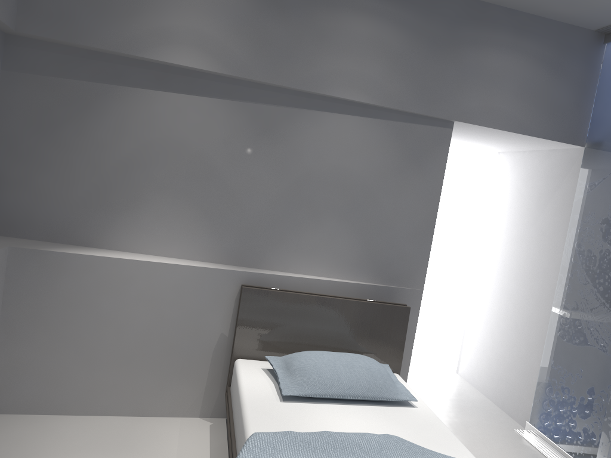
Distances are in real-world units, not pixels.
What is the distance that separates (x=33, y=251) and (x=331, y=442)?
1818 millimetres

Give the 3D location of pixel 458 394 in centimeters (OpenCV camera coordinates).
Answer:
(122, 132, 423)

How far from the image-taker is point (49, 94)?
2923mm

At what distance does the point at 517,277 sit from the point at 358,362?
75.3 inches

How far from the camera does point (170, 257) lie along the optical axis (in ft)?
10.3

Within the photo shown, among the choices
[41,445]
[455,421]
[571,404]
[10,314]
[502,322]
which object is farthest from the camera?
[502,322]

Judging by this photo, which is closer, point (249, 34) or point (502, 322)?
point (249, 34)

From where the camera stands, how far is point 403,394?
2.72 meters

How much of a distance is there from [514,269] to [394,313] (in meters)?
1.46

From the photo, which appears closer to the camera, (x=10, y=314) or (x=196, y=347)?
(x=10, y=314)

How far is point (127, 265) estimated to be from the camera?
114 inches

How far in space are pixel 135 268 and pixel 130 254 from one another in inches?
6.4

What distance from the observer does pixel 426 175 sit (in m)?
3.37

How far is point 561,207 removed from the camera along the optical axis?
12.1 ft

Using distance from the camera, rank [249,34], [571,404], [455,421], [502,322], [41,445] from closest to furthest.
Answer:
1. [41,445]
2. [249,34]
3. [571,404]
4. [455,421]
5. [502,322]

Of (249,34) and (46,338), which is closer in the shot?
(46,338)

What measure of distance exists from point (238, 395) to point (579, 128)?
9.10ft

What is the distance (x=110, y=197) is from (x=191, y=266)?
2.04 feet

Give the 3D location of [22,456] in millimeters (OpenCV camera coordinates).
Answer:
(-1316, 1058, 2460)

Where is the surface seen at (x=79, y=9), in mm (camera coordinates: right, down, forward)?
(-1198, -1167, 2808)

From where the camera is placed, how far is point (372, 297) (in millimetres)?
3353

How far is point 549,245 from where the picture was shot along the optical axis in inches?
149

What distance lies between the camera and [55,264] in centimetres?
279
